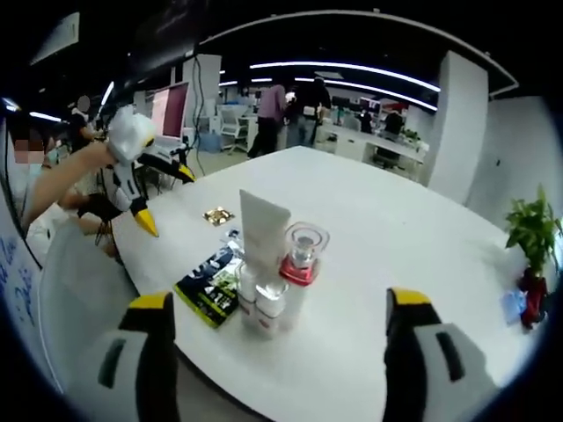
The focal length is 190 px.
- From the viewpoint of this shot, is the white tube at (261, 233) under 3.8 inches away? Answer yes or no.
- No
- Quick one: how much further out is the white tabletop at (387, 237) than the flat green-black sachet at (211, 286)? Use inches. No need to be exact.
- That's about 6 inches.
- How far back from the lens is the point at (424, 143)? Use inches. No need to be exact.
- Close to 138 inches.
- From where the camera sits, does the point at (391, 229) lie nearer than the point at (204, 187)? Answer yes or no.
- Yes
- Estimate the distance from the camera to the point at (210, 277). Use inches. No need to be exact.
- Estimated at 12 inches.
- I want the one farther from the camera, the point at (239, 293) or the point at (230, 148).
- The point at (230, 148) is the more distant one.
- What distance is the point at (335, 69) from the camera at? Use inches. No need to be exact.
- 151 inches from the camera.
